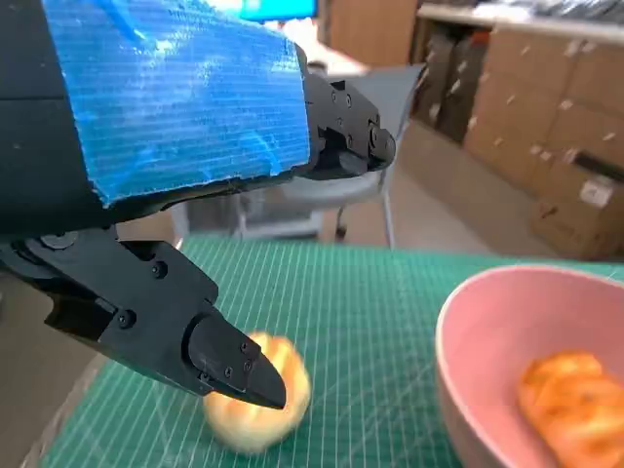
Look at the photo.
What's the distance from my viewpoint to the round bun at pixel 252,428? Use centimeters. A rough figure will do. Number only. 24
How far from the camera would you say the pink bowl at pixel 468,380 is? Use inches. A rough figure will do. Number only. 11
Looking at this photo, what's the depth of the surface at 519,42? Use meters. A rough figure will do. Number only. 2.08
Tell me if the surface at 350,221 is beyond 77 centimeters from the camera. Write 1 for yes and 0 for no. 1
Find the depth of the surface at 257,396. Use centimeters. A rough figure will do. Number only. 11
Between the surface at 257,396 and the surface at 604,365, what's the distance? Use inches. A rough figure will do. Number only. 12
